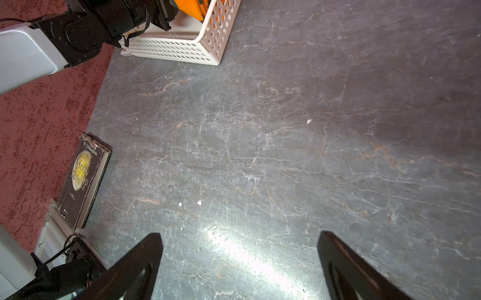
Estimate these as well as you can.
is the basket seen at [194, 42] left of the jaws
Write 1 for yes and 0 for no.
1

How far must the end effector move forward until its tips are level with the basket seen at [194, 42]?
Around 0.272 m to go.

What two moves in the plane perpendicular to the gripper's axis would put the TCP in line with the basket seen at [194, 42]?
The gripper should go 0.077 m to the left and 0.111 m up.

